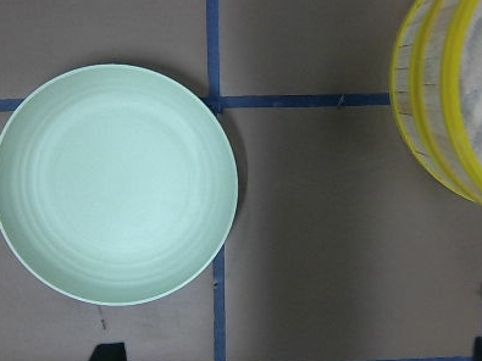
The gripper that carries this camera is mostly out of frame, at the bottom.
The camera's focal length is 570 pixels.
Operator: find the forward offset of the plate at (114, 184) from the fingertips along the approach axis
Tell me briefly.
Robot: 13.0 inches forward.
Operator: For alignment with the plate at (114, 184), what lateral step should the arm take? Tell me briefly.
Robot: That's 5.3 inches left.
